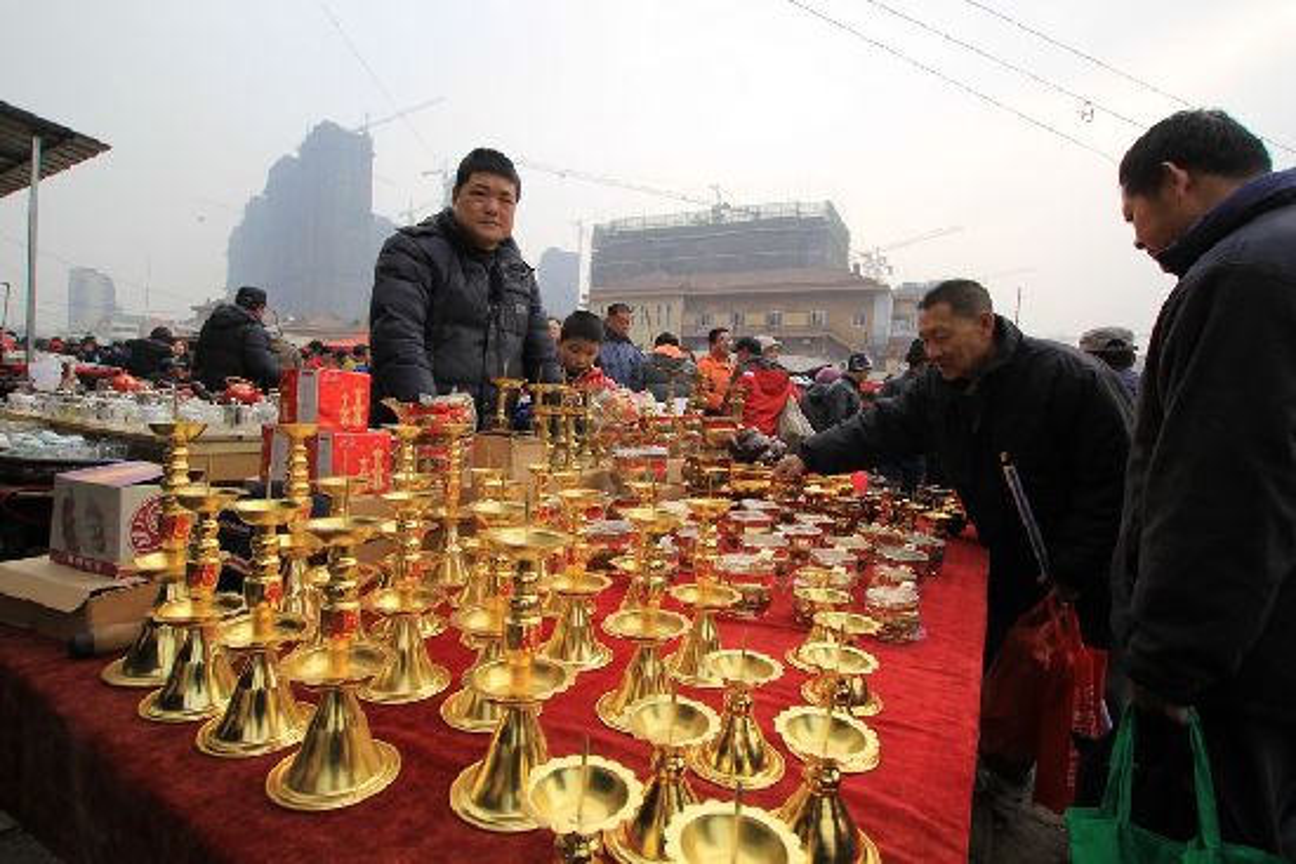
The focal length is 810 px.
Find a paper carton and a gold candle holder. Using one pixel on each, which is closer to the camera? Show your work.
Paper carton: pixel (107, 516), depth ≈ 103.5 cm
Gold candle holder: pixel (338, 681), depth ≈ 71.8 cm
Compare the depths: 71.8 < 103.5
Closer: gold candle holder
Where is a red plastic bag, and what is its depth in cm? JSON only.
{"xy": [1045, 700], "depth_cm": 156.4}
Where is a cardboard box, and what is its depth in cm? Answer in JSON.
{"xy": [335, 455], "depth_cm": 131.6}
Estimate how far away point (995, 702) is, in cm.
161.2
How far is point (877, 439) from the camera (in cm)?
220.9
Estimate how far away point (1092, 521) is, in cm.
167.0
